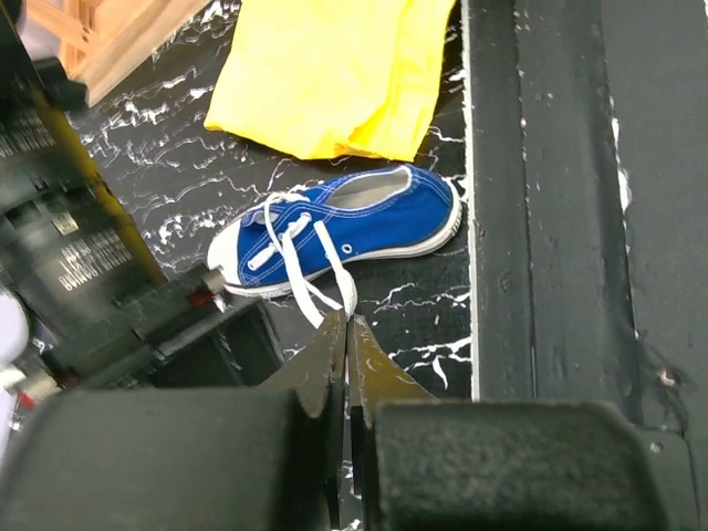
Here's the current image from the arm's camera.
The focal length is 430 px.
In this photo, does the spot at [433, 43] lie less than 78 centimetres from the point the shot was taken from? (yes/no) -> Yes
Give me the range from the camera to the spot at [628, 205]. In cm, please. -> 28.2 centimetres
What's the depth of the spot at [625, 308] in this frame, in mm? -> 271 millimetres
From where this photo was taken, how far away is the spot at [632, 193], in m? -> 0.282 metres
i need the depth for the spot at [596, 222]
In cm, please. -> 29.0 centimetres
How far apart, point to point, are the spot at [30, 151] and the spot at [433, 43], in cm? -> 29.7 centimetres
